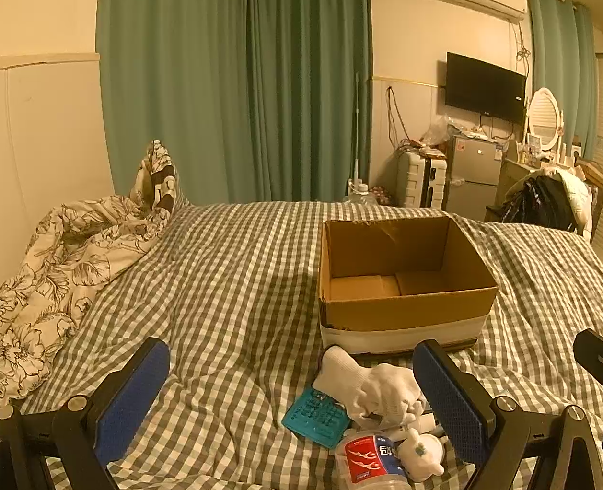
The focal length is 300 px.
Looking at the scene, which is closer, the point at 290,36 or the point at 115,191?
the point at 115,191

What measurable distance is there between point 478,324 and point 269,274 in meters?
0.34

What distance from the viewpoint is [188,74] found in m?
1.14

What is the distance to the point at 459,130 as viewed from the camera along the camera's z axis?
5.711ft

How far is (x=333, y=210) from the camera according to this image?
710 millimetres

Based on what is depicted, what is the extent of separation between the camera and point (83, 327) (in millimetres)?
367

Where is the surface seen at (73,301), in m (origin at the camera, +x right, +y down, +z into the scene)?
(-0.385, 0.092, 0.383)

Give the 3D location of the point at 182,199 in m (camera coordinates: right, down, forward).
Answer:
(-0.361, -0.142, 0.844)

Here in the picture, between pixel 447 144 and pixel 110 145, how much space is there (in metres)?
1.92

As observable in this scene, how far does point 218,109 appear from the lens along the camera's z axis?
149.0 cm

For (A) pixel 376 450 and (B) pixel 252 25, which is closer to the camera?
(A) pixel 376 450

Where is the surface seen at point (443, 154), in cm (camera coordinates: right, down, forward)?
(92.6, -59.4, 170.7)

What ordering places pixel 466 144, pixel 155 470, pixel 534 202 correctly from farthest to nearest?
pixel 466 144
pixel 534 202
pixel 155 470

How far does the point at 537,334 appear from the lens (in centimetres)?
34.8

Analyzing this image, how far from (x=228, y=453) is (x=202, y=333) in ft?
0.60

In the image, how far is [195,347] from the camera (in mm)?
367

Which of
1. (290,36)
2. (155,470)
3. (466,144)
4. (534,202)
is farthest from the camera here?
(290,36)

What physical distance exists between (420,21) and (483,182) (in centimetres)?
131.2

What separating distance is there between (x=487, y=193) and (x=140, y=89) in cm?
210.8

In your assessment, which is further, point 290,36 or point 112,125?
point 290,36

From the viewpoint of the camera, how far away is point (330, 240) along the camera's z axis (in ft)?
1.54

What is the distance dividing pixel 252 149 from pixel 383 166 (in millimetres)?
1046

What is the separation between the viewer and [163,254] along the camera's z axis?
55.8 cm
